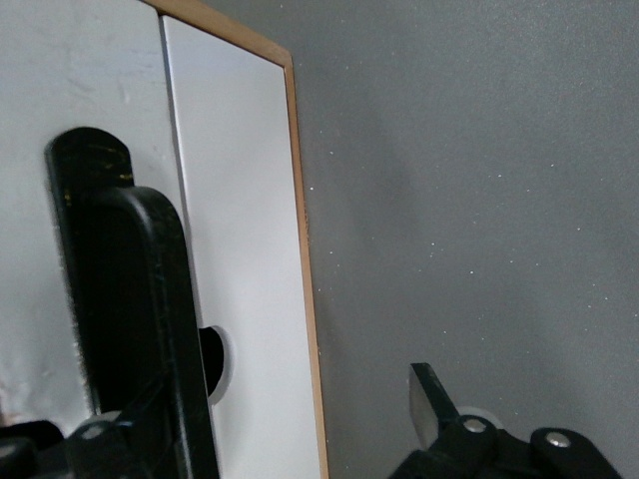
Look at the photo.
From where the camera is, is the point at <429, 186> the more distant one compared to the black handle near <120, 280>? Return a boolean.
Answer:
True
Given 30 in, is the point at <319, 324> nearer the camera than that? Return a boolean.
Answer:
True
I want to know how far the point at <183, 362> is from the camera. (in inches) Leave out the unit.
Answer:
5.2
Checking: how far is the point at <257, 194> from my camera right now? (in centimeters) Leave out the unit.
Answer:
22.5
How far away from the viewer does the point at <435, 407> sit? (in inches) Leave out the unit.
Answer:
4.6
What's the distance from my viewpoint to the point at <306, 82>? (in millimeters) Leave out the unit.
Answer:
264
